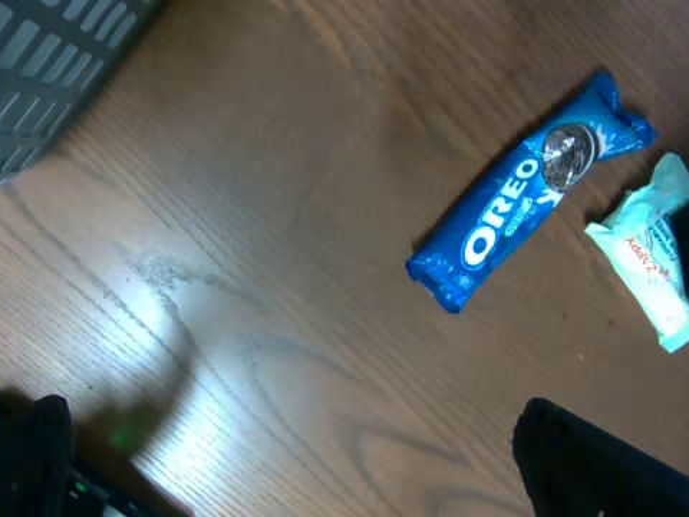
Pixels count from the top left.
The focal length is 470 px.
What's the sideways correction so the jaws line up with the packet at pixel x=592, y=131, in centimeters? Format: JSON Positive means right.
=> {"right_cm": 21.0}
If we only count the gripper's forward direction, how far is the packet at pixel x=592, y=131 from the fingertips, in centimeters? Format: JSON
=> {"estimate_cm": 25.7}
